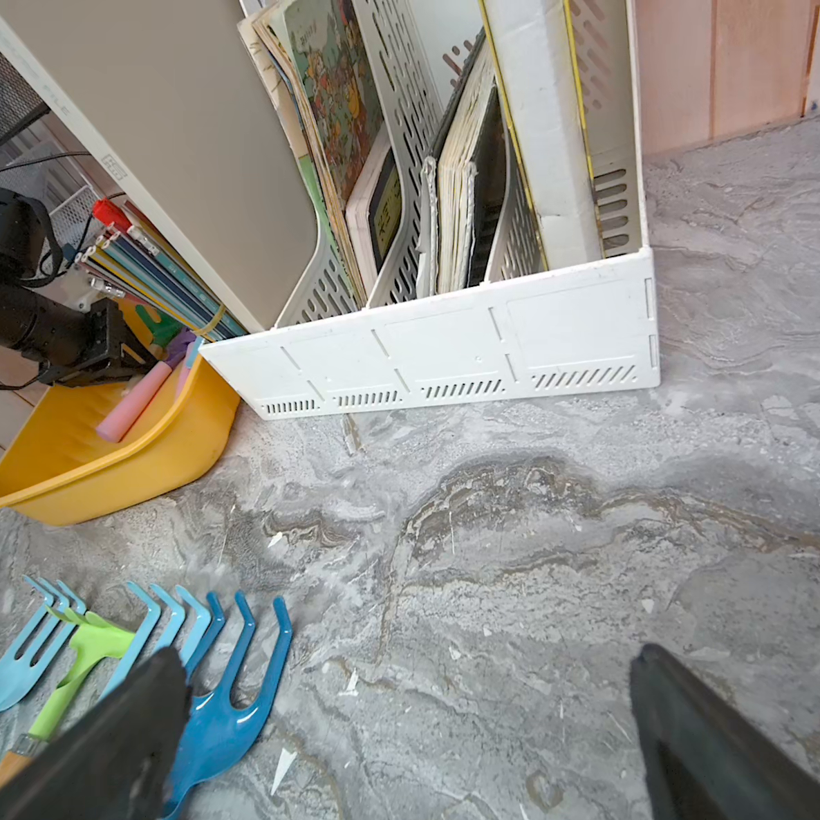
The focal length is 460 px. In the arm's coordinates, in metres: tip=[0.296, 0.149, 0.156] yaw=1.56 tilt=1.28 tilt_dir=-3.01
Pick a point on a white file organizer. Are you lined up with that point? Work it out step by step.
White file organizer: pixel (556, 332)
Spot straight below the gripper: (568, 792)
Gap right in the picture ≈ 0.050 m (measured in the arm's xy plane; from this camera angle, the point appears left of the landing spot)
Gap up in the picture ≈ 0.192 m
Picture right, in the arm's axes = (cos(yaw), sin(yaw)) = (cos(1.56), sin(1.56)) = (0.011, 1.000)
Picture up, in the arm's axes = (-sin(yaw), cos(yaw)) = (-1.000, 0.011)
Move = gap right × picture right + gap up × picture up = 0.050 × (0.011, 1.000) + 0.192 × (-1.000, 0.011) = (-0.191, 0.052) m
Target = tip + move = (0.296, 0.149) + (-0.191, 0.052) = (0.105, 0.201) m
Length of the move = √((-0.191)² + 0.052²) = 0.198 m
Lined up (within 0.02 m)? 0.198 ≥ 0.02, so no
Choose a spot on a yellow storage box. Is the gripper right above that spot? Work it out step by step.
Yellow storage box: pixel (100, 482)
Spot straight below the gripper: (568, 792)
Gap right in the picture ≈ -0.334 m
Gap up in the picture ≈ 0.205 m
Picture right, in the arm's axes = (cos(yaw), sin(yaw)) = (cos(1.56), sin(1.56)) = (0.011, 1.000)
Picture up, in the arm's axes = (-sin(yaw), cos(yaw)) = (-1.000, 0.011)
Move = gap right × picture right + gap up × picture up = -0.334 × (0.011, 1.000) + 0.205 × (-1.000, 0.011) = (-0.209, -0.332) m
Target = tip + move = (0.296, 0.149) + (-0.209, -0.332) = (0.087, -0.183) m
Length of the move = √((-0.209)² + (-0.332)²) = 0.392 m
Lined up (within 0.02 m)? 0.392 ≥ 0.02, so no
